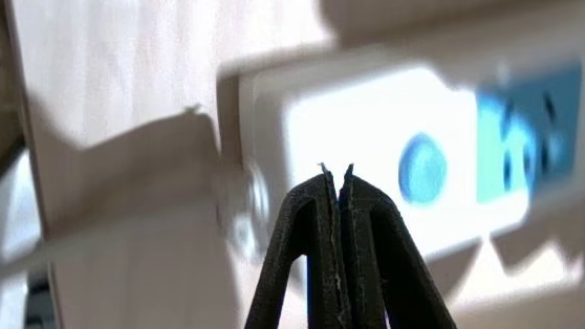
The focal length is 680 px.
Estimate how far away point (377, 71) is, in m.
0.161
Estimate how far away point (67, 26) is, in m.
0.159
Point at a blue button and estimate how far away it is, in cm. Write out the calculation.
Pixel: (421, 170)
Edges: (422, 131), (422, 205)
Apparent span = 205 - 131 = 74 px
Real span ~ 1.9 cm
Distance from the camera = focal length * real span / apparent span = 680 * 1.9 / 74 = 17.5 cm
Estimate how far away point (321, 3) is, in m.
0.182
